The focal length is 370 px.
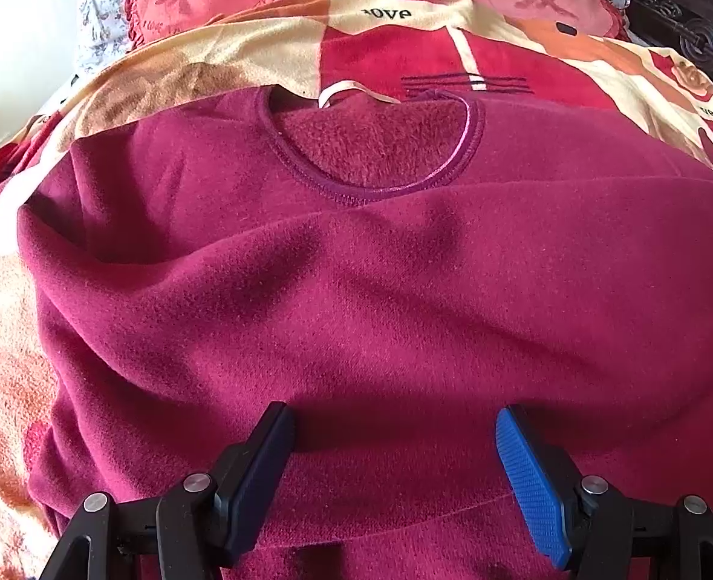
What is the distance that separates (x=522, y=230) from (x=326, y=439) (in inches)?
4.11

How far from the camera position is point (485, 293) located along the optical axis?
0.127m

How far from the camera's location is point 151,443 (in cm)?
10.4

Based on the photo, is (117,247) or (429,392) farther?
(117,247)

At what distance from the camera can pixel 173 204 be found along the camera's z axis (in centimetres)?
15.1

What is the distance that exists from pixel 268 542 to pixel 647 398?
0.473 ft

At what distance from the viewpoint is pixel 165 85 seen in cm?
23.9

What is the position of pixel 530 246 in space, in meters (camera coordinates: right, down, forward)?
(0.066, -0.018, 0.130)

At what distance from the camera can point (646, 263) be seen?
0.399 feet

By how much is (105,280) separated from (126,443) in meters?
0.062

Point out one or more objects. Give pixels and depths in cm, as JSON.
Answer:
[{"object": "maroon fleece sweater", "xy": [400, 288], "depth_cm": 13.0}]

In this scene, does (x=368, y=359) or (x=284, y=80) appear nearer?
(x=368, y=359)

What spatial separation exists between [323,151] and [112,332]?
11.3cm

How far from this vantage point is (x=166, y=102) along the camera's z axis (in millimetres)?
239

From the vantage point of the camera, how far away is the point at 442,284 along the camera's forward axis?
0.426 feet

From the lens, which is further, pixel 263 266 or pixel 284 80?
pixel 284 80

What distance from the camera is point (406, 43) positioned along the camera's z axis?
0.956 feet

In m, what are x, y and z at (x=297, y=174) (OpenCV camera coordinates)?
(-0.025, -0.049, 0.151)
